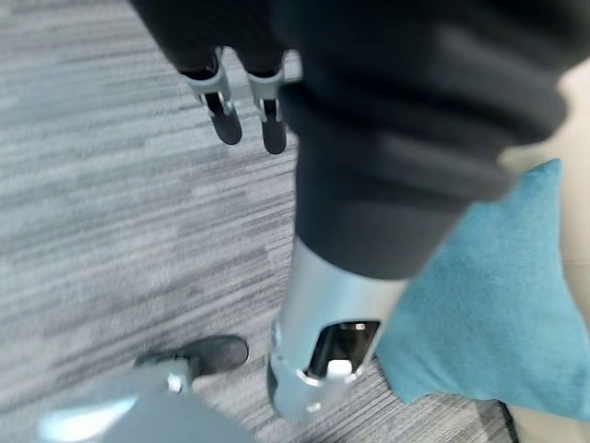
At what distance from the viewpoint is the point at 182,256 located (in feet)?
1.828

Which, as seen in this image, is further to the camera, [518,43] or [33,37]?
[33,37]

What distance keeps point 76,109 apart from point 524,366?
86.4 centimetres

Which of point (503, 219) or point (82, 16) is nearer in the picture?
point (503, 219)

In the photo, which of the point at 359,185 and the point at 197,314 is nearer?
the point at 359,185

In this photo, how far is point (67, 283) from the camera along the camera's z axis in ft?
1.637

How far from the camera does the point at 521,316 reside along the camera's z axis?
39.9cm

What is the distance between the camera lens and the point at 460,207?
2.47 inches

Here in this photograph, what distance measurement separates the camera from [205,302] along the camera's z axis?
0.556 meters

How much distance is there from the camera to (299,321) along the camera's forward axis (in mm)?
85

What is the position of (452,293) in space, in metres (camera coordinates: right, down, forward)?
(0.235, 0.086, 0.451)

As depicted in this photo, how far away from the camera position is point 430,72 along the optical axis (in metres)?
0.047

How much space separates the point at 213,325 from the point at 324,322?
526 millimetres

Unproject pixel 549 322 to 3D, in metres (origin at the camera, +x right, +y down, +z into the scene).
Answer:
(0.336, 0.114, 0.391)

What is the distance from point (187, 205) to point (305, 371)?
548 mm

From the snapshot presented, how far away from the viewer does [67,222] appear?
0.514 meters

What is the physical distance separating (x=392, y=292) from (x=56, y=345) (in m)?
0.615

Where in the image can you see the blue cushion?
(499, 314)
